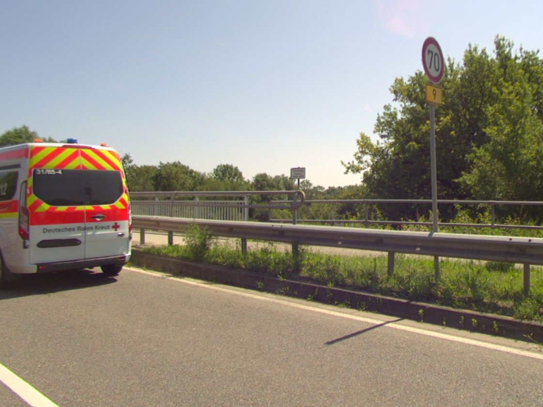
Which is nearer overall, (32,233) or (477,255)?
(477,255)

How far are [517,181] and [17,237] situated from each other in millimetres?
14747

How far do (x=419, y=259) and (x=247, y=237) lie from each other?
9.91 feet

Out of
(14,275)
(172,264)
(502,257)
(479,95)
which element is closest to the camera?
(502,257)

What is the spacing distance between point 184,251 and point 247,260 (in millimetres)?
2278

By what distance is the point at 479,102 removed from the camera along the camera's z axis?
24.9 meters

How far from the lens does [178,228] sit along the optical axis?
10338mm

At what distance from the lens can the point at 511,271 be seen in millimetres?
7004

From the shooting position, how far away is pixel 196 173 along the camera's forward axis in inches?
3082

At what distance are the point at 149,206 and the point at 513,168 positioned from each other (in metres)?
13.3

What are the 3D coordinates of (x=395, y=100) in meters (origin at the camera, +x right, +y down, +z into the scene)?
(7.12, -5.71, 26.72)

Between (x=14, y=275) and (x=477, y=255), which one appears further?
(x=14, y=275)

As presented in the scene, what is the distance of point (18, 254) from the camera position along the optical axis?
7501 millimetres

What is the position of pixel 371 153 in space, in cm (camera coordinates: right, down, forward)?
(523, -254, 2459)

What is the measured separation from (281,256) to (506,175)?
1105 cm

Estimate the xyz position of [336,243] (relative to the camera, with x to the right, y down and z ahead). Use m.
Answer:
(0.98, 0.58, 7.17)

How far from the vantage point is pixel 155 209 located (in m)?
7.92

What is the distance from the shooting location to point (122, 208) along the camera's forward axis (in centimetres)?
745

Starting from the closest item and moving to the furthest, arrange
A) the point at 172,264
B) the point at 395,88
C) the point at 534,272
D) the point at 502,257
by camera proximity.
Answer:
the point at 502,257 → the point at 534,272 → the point at 172,264 → the point at 395,88

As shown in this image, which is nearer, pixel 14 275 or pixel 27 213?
pixel 27 213

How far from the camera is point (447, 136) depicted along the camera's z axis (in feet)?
70.9

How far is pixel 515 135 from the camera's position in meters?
16.4

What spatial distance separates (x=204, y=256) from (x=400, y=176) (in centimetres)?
1609
